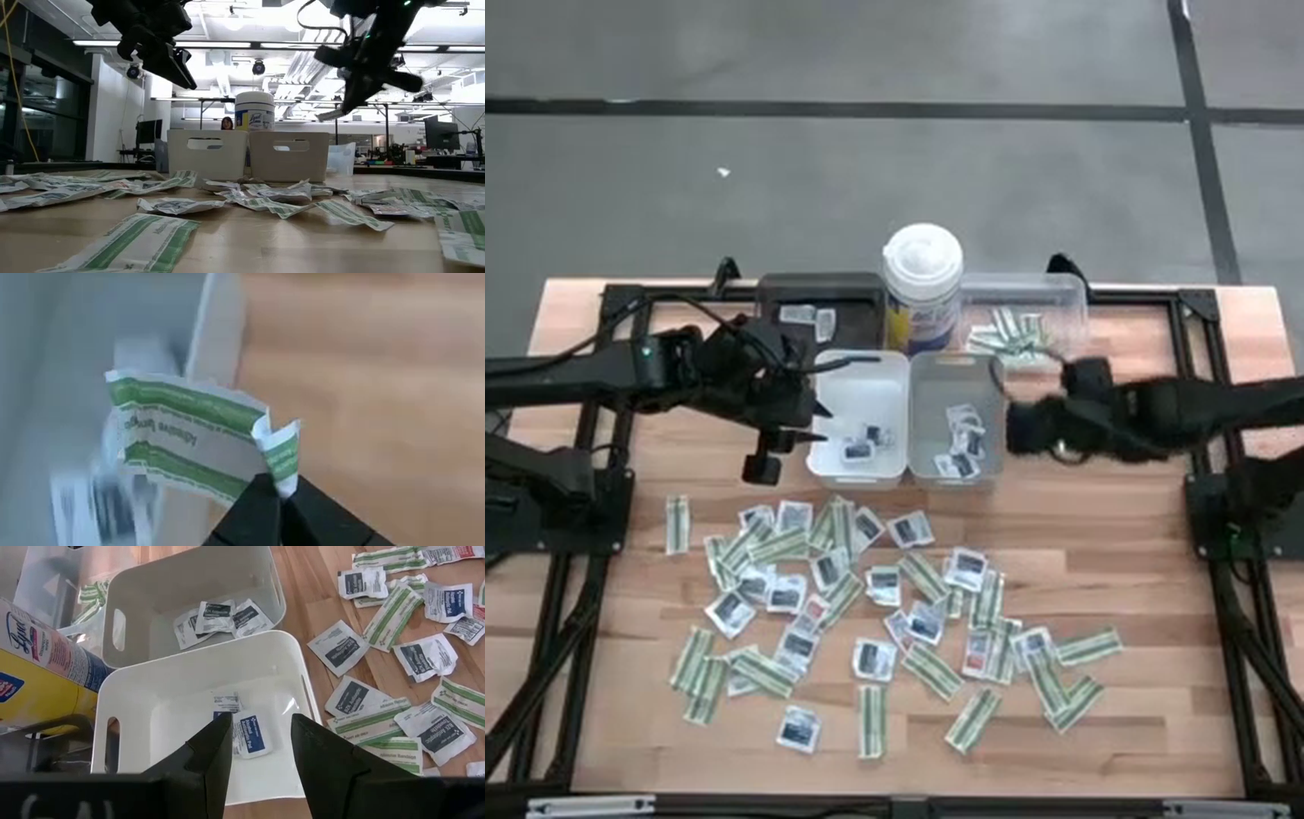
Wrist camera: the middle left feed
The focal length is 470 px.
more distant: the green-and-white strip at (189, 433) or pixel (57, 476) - pixel (57, 476)
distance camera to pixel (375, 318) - 24.6cm
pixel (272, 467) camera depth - 9.6cm
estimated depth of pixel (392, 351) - 24.0cm
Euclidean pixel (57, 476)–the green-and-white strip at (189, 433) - 17.1cm
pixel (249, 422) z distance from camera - 10.7cm
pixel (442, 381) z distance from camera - 23.1cm
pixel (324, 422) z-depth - 23.9cm
